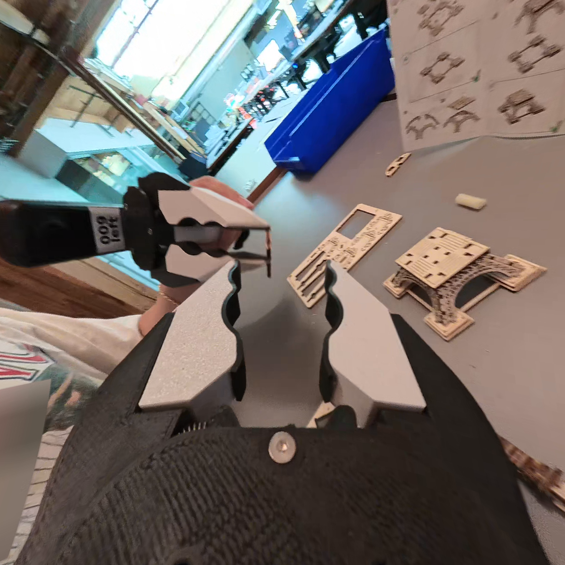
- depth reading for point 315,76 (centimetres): 358.5
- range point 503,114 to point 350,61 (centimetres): 51.0
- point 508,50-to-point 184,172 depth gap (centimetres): 295.7
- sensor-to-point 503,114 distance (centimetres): 25.0
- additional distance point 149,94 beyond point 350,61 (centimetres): 426.0
